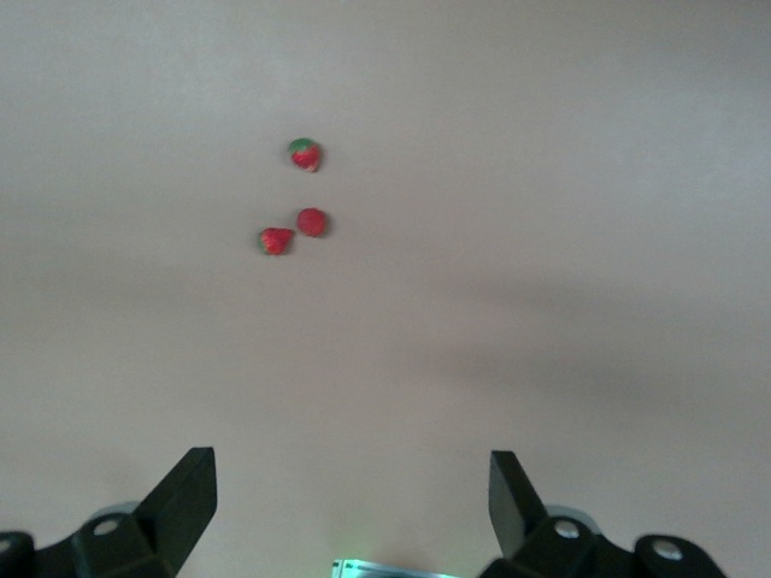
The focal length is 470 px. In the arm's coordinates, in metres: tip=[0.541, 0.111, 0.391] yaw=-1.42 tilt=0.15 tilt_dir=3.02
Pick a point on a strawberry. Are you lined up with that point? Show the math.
Strawberry: at (304, 149)
Where the gripper would land: (388, 256)
Gap right in the image ≈ -0.086 m
Gap up in the image ≈ 0.119 m
Image right, in the arm's axes = (cos(yaw), sin(yaw)) = (cos(-1.42), sin(-1.42)) = (0.150, -0.989)
Image up, in the arm's axes = (-sin(yaw), cos(yaw)) = (0.989, 0.150)
Move = gap right * image right + gap up * image up = -0.086 * (0.150, -0.989) + 0.119 * (0.989, 0.150) = (0.105, 0.103) m
Target = tip + move = (0.541, 0.111) + (0.105, 0.103) = (0.646, 0.214) m
Length of the move = sqrt(0.105^2 + 0.103^2) = 0.147 m
Lined up (within 0.02 m)? 0.147 >= 0.02, so no
